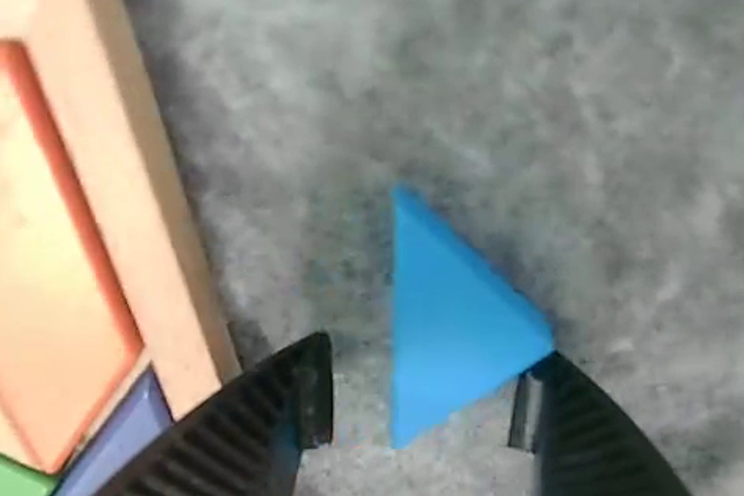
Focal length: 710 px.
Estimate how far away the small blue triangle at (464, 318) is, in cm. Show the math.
Real size ≈ 2.4 cm
Endpoints: (393, 318), (545, 320)
Size in pixels = √((545 - 393)² + (320 - 318)²) = 152 px
Distance = focal length × real size / size in pixels = 710 × 2.4 / 152 = 11.2 cm
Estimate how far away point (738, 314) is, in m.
0.114
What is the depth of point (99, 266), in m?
0.107
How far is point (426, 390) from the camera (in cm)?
11.8
